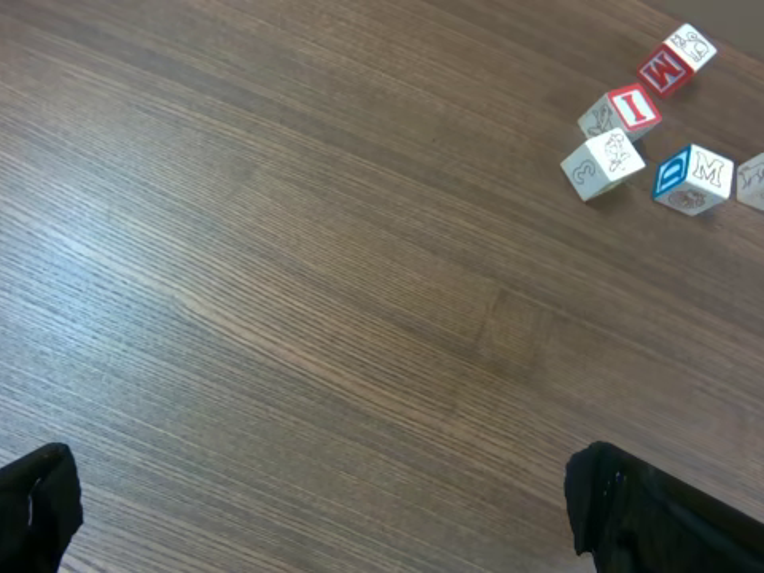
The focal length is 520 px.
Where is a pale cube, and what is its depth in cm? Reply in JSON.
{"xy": [605, 159], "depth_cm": 31.3}
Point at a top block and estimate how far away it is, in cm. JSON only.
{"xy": [686, 50], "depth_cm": 35.0}
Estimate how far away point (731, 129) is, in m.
0.377
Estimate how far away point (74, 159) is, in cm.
28.8
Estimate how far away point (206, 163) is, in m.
0.301
